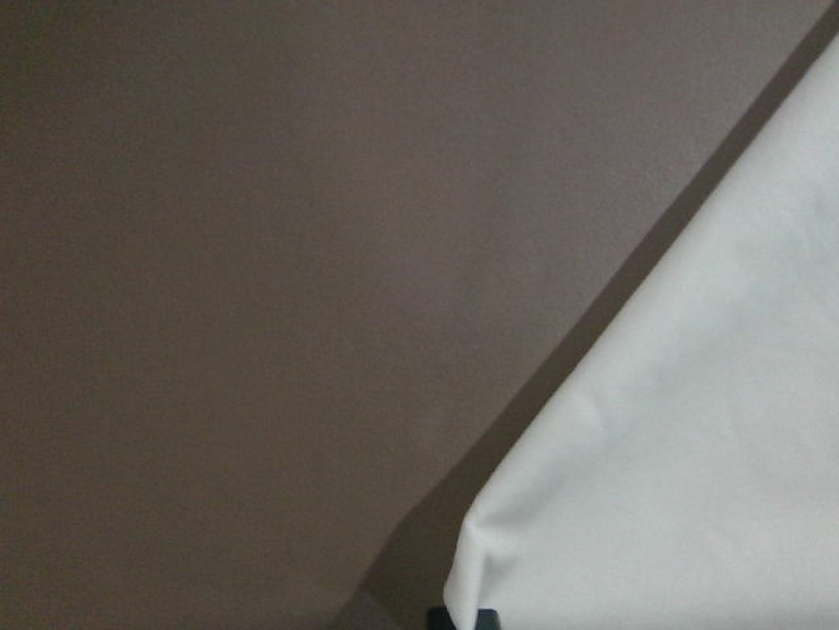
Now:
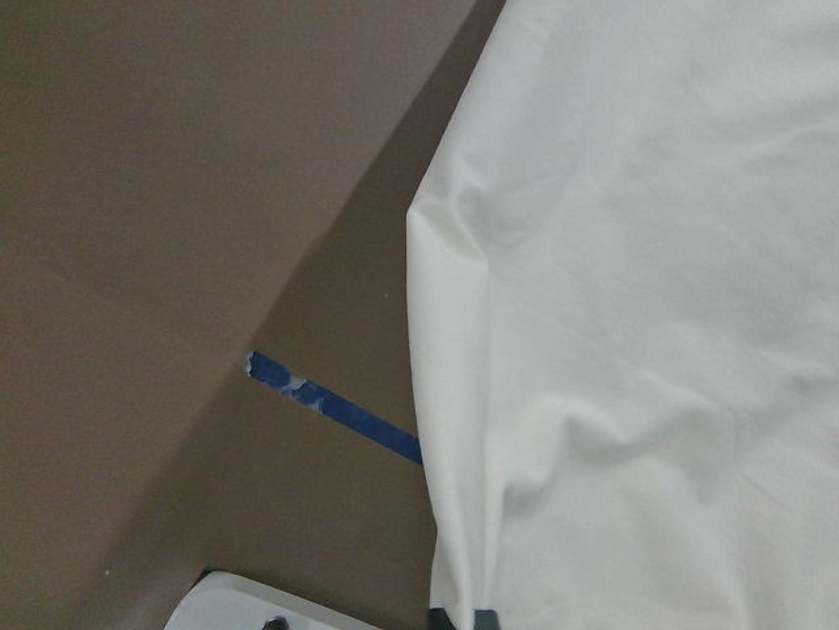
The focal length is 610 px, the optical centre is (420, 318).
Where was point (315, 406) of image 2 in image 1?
out of view
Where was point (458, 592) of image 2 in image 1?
moved
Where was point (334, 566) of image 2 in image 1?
out of view
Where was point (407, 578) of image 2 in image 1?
out of view
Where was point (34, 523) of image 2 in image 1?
out of view
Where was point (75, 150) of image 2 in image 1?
out of view
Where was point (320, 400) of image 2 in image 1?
out of view
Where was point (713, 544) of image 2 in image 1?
out of view
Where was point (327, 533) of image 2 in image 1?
out of view
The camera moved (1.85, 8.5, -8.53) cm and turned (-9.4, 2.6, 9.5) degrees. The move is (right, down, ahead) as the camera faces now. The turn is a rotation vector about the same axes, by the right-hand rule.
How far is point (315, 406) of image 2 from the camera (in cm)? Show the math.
In image 1: out of view, so can't triangulate
Depth ~ 25.6 cm
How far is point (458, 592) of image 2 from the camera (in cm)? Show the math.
In image 1: it moved, so can't triangulate
Depth ~ 16.4 cm
